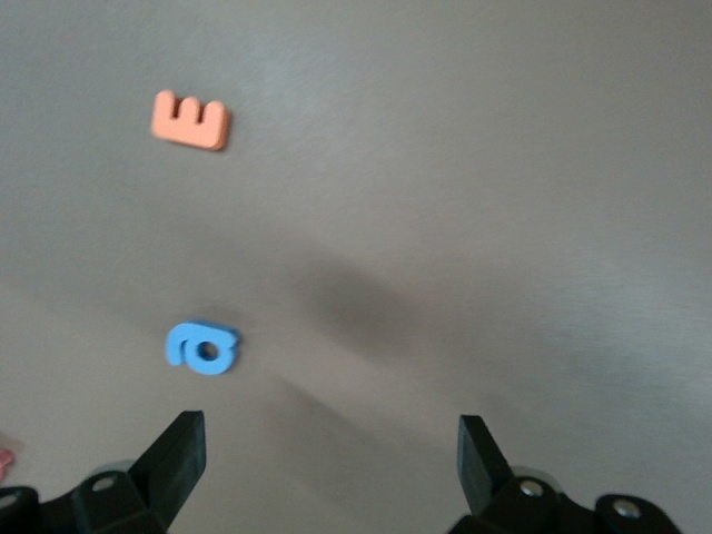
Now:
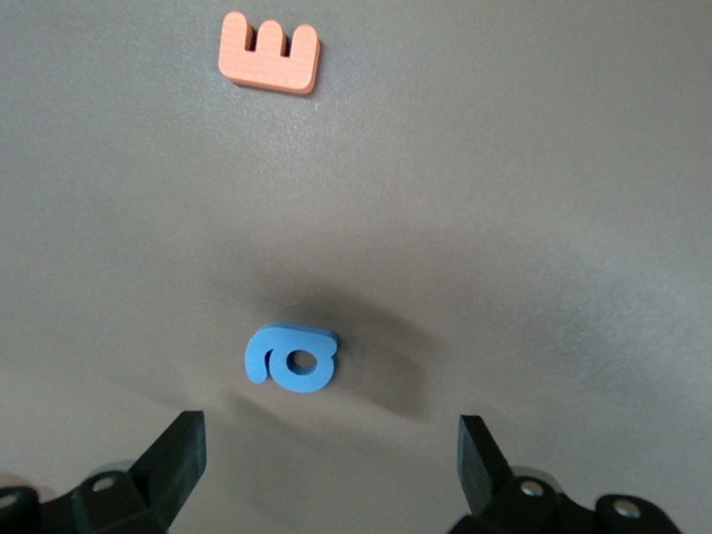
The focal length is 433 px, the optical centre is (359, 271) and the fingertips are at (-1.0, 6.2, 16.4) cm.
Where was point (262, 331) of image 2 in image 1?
[178, 326]
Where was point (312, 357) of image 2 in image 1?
[215, 347]
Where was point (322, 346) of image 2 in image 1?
[223, 339]
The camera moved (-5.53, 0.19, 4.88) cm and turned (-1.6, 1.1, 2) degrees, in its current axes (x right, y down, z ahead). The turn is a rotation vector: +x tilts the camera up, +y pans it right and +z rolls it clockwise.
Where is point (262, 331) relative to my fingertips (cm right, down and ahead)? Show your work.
Same point in image 1: (178, 326)
Lens distortion: small
With the camera's turn undone = (178, 326) rotated by (1.6, -1.1, -2) degrees = (171, 321)
Parallax in x = 171 - 262 = -91 px
Pixels from centre = 171 - 359 = -188 px
Depth = (focal length · move right - pixels from centre · move ahead) / parallax = (433 · (-5.53) - (-188) · 4.88) / (-91) = (-2394.49 - (-917.44)) / (-91) = -1477.05 / (-91) = 16.2 cm
Right of the camera = (x - centre x) · depth / focal length = (262 - 359) · 16.2 / 433 = -3.6 cm
Down from the camera = (y - centre y) · depth / focal length = (331 - 271) · 16.2 / 433 = 2.2 cm
From the fingertips = (right, down, depth) - fingertips = (-3.6, 2.2, 16.2) - (-1.0, 6.2, 16.4) = (-2.6, -4.0, -0.2) cm
Between the fingers? no
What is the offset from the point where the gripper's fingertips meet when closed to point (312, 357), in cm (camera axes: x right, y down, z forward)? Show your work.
Same point in image 1: (215, 347)
Lens distortion: small
With the camera's turn undone = (215, 347) rotated by (1.6, -1.1, -2) degrees = (209, 340)
Parallax in x = 209 - 312 = -103 px
Pixels from centre = 209 - 359 = -150 px
Depth = (focal length · move right - pixels from centre · move ahead) / parallax = (433 · (-5.53) - (-150) · 4.88) / (-103) = (-2394.49 - (-732)) / (-103) = -1662.49 / (-103) = 16.1 cm
Right of the camera = (x - centre x) · depth / focal length = (312 - 359) · 16.1 / 433 = -1.7 cm
Down from the camera = (y - centre y) · depth / focal length = (357 - 271) · 16.1 / 433 = 3.2 cm
From the fingertips = (right, down, depth) - fingertips = (-1.7, 3.2, 16.1) - (-1.0, 6.2, 16.4) = (-0.7, -3.0, -0.3) cm
Between the fingers? no
